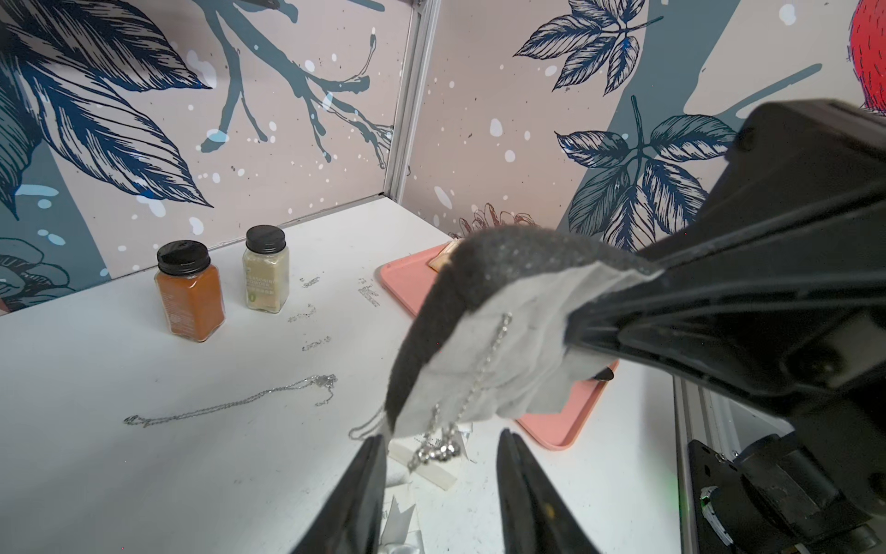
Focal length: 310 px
### How far the fingers are from the orange spice jar located at <189, 283>?
34.8 cm

### In this wrist-cam shot, is the pale spice jar located at <266, 256> on the left or the right side of the fingers?
Left

### What's the approach-axis offset to the pale spice jar located at <266, 256> from the fingertips?
28.2 cm

